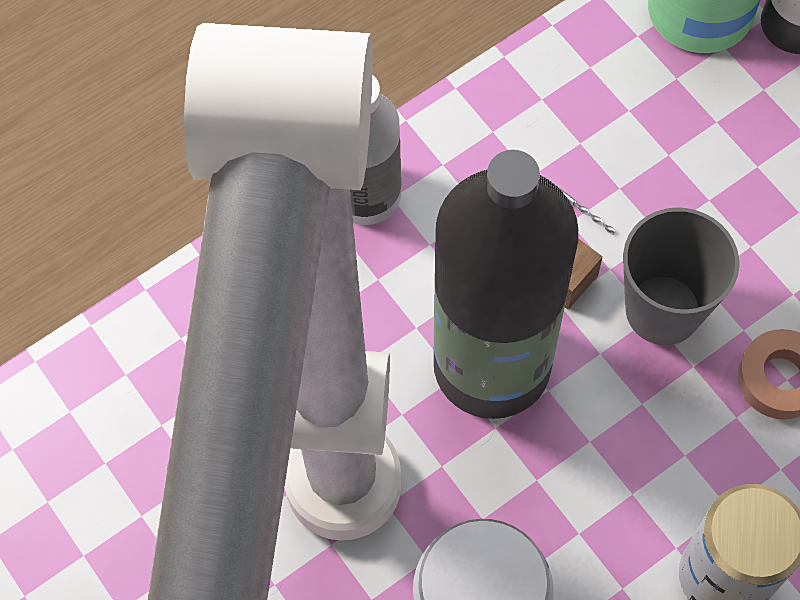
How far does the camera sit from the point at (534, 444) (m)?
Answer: 1.208 metres.
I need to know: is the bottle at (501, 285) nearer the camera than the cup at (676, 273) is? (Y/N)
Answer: Y.
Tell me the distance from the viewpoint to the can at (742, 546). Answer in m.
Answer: 1.053 metres.
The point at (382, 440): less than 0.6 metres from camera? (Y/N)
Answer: N.
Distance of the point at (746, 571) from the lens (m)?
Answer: 1.046 metres.
